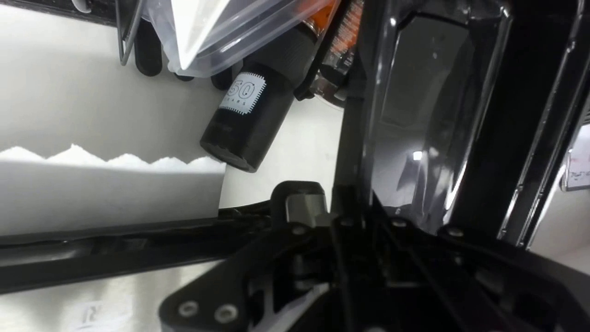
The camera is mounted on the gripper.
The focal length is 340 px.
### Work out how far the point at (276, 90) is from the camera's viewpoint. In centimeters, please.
40.5 cm.

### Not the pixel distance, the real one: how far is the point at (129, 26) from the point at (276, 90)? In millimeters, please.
164 mm.

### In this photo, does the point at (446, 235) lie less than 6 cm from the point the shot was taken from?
No.

